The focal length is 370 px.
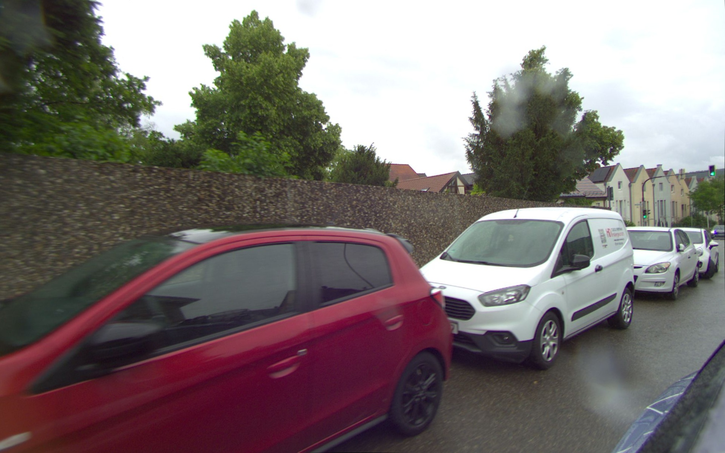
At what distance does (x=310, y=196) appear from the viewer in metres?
6.95

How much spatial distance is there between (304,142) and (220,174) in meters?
13.8

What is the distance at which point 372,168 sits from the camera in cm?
3012

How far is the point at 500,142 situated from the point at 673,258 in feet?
33.1

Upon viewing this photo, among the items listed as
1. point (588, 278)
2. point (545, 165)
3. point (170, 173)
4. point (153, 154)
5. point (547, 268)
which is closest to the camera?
point (547, 268)

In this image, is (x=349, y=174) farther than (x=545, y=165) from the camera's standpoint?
Yes

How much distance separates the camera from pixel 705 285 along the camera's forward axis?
30.9 ft

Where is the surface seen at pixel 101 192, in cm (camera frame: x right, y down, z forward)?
(-333, -37, 486)

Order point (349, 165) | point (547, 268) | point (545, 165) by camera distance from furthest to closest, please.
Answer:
1. point (349, 165)
2. point (545, 165)
3. point (547, 268)

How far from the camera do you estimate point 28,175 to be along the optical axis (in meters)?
4.43

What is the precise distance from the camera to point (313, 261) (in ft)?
11.9

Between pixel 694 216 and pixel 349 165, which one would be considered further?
pixel 694 216

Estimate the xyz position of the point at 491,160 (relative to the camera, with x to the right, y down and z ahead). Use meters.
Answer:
(5.88, -2.61, 16.49)

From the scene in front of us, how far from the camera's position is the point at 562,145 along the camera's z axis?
603 inches

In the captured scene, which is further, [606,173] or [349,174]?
[606,173]

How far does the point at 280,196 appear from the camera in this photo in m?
6.53

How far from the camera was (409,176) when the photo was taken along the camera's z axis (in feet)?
154

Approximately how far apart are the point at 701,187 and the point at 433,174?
5760 cm

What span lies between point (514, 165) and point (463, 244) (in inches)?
445

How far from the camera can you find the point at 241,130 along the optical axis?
6379 mm

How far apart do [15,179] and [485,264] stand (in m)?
5.53

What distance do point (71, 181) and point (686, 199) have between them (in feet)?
292

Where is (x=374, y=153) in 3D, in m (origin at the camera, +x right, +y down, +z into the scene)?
(1.39, -5.55, 31.46)
